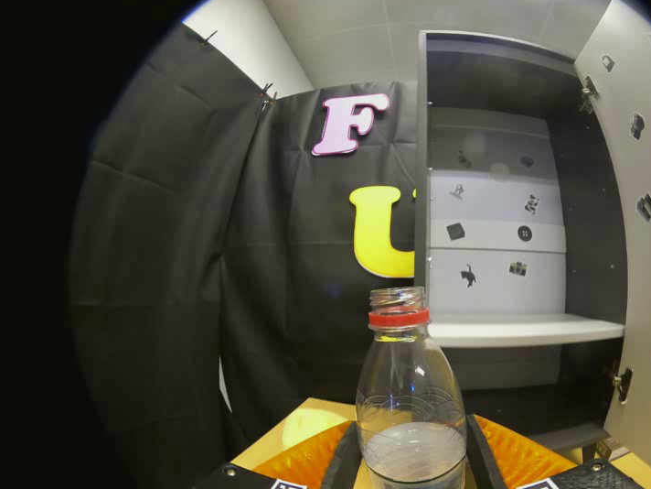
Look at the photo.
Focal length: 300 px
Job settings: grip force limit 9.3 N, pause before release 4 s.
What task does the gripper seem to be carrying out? It seems to be moving a clear plastic bottle, perhaps to or from the open cabinet.
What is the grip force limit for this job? 9.3 N
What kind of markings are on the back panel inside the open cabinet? Small dark picture stickers
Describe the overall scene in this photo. A gripper with orange pads holds a clear plastic container in front of an open cabinet. Behind it, a black cloth hangs on the wall with large colourful letters on it. Small dark stickers decorate the inside of the cabinet and its door.
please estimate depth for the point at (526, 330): Maybe 334 millimeters.
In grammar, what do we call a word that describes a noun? An adjective
